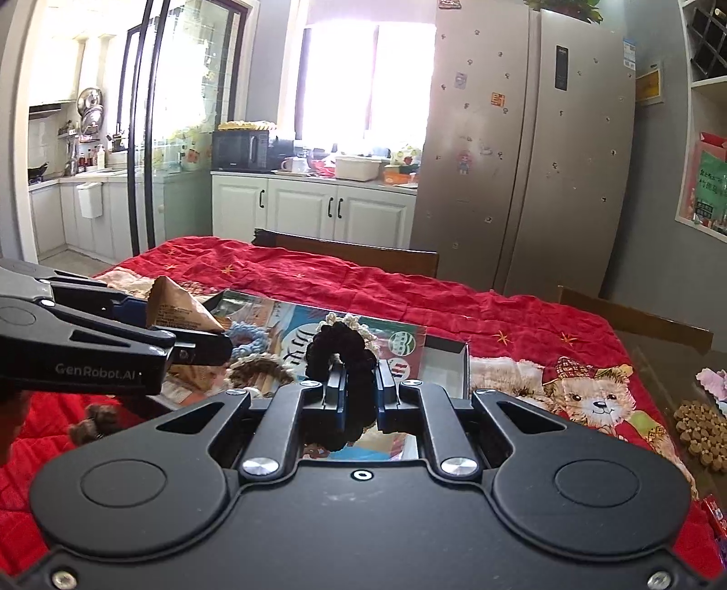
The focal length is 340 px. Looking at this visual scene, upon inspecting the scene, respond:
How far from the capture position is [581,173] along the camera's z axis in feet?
3.620

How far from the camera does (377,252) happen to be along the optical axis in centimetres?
75.1

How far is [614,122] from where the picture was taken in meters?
0.975

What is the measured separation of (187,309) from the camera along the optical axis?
178mm

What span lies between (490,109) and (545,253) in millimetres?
629

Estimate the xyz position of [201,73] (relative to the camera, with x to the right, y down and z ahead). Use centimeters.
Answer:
(-108.2, -143.7, 177.0)

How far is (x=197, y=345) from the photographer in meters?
0.163

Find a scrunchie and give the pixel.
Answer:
(346,359)

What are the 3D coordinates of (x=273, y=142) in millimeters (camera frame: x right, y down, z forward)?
(-532, -867, 1865)

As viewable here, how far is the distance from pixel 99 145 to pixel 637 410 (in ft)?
14.144

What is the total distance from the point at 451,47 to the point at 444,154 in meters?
0.463

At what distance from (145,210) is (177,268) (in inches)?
57.87

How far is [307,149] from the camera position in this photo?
2.031m

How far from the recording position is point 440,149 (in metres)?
1.250

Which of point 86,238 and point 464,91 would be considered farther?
point 86,238

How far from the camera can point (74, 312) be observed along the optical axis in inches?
4.39

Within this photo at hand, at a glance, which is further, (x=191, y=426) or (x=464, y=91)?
(x=464, y=91)
